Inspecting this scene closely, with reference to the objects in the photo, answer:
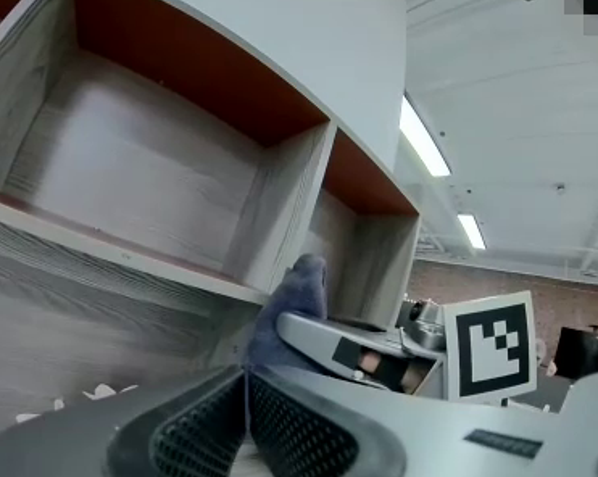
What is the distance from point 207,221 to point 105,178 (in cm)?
13.9

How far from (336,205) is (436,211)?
366.4 centimetres

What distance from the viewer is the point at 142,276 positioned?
0.242 m

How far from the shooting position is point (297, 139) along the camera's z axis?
0.302 meters

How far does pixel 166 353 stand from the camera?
274 millimetres

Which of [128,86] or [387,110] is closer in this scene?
[128,86]

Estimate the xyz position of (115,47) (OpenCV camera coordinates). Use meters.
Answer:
(-0.194, -0.224, 0.185)

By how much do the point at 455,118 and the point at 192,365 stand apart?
2.593m

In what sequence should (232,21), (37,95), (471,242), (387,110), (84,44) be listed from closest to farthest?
(37,95) → (84,44) → (232,21) → (387,110) → (471,242)

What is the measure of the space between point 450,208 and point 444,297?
1.708 m

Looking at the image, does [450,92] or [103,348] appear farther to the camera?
[450,92]

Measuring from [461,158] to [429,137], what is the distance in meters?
0.958

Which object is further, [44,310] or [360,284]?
[360,284]

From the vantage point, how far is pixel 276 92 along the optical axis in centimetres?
23.9

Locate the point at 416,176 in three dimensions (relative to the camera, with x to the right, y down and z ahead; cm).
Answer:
(147.7, -76.5, 296.4)

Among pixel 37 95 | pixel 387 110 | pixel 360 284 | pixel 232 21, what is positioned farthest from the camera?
pixel 387 110

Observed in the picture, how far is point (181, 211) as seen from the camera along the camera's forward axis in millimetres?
282

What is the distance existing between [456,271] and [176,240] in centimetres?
495.4

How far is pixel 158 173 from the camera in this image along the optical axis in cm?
26.1

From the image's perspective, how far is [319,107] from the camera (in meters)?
0.251

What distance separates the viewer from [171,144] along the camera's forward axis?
0.881 ft

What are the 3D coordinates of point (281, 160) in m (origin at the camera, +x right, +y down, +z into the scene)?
(-0.021, -0.104, 0.315)

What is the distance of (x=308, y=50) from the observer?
41.3cm
